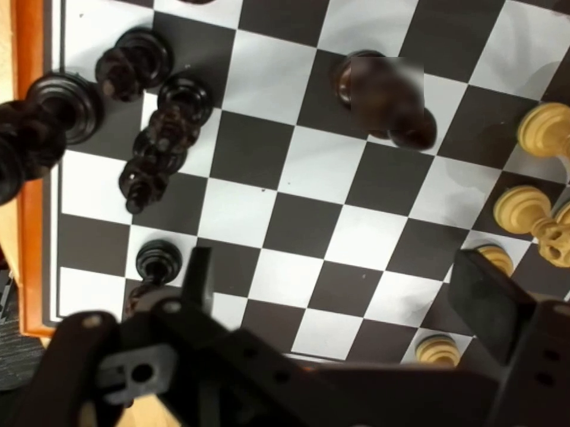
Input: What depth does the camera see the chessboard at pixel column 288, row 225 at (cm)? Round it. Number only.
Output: 26
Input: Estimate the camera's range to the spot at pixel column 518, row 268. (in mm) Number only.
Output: 285
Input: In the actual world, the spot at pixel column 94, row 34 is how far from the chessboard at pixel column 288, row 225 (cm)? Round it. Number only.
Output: 14
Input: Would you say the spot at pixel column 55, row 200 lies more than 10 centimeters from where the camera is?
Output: Yes
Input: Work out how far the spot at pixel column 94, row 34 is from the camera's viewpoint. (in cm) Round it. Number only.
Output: 20
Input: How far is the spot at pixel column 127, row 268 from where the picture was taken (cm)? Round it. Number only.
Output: 27
